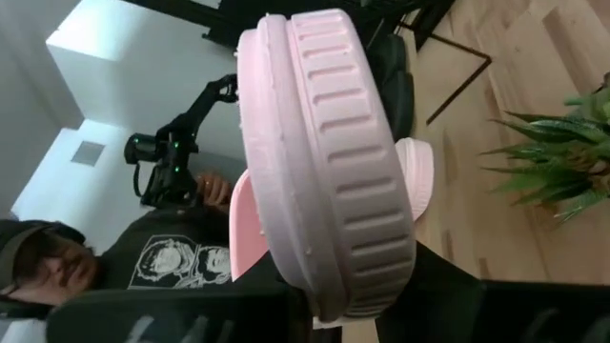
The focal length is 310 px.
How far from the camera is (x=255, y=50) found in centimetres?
7.2

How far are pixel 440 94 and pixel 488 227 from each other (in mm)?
296

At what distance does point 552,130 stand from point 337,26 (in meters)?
0.248

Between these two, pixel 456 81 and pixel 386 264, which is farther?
pixel 456 81

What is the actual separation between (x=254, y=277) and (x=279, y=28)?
57 mm

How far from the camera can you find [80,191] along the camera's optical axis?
264.8 cm

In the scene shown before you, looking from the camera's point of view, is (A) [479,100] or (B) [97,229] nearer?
(A) [479,100]

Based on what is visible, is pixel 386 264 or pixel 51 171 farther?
pixel 51 171

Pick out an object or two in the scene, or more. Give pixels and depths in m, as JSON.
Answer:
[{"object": "ribbed strap", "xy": [348, 163], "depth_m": 0.062}]

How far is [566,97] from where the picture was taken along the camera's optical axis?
343 mm

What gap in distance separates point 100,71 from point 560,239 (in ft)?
10.892

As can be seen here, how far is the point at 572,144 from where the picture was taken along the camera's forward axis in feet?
0.742

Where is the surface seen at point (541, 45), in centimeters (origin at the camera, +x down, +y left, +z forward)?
(-16.3, -29.8, 39.4)

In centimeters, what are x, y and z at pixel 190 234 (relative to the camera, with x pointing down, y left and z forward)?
(17.4, 33.1, 85.1)

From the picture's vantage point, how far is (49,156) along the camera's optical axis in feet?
8.855

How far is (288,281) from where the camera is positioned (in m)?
0.061

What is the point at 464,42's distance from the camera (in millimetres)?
562

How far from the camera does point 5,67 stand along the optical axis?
7.162ft
